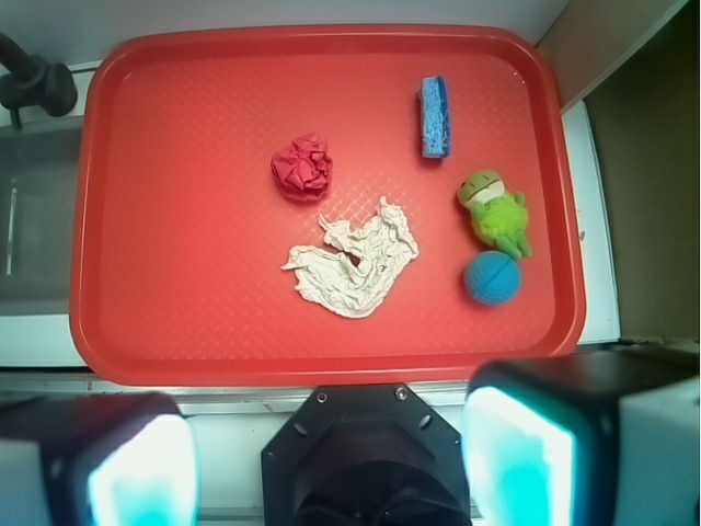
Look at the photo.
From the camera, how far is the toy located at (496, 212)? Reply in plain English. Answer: 27.0 centimeters from the camera.
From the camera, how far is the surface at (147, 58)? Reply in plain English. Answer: 31.0 centimeters from the camera.
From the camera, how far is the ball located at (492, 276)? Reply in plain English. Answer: 26.0 centimeters from the camera.
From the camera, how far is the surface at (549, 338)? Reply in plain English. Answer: 28.8 centimeters from the camera.
